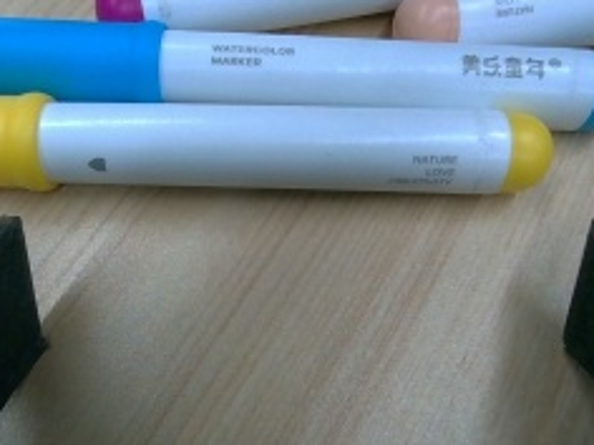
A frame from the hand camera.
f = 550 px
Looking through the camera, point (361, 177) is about 9.8 centimeters away.
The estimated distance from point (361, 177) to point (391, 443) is 4.5 centimeters.
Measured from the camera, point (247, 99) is 10.1 centimeters away.
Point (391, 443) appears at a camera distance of 8.8 centimeters.
